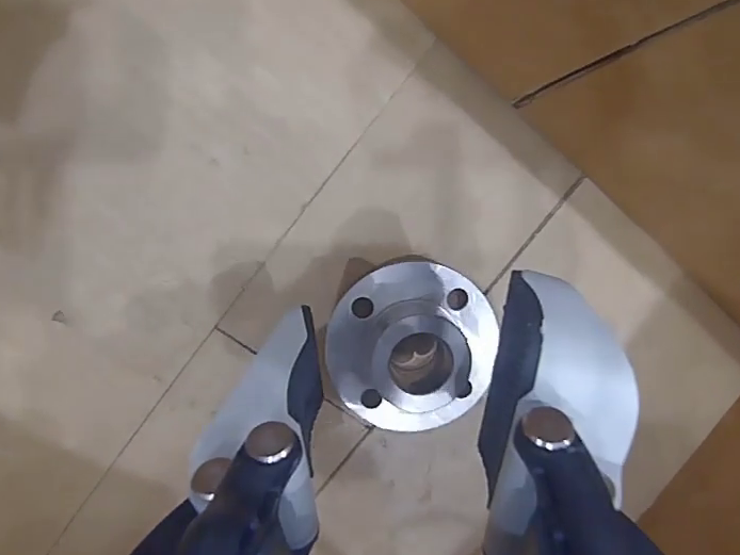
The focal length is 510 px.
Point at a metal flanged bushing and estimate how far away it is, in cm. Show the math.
Pixel: (413, 336)
Edges: (393, 429), (427, 261)
Span in pixels = sqrt((427 - 393)^2 + (429 - 261)^2) = 171 px
Actual span ≈ 5.4 cm
Distance from the camera = focal length * actual span / span in pixels = 510 * 5.4 / 171 = 16.1 cm
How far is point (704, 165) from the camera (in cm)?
11.3
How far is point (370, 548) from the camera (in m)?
0.180
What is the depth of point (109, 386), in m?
0.154
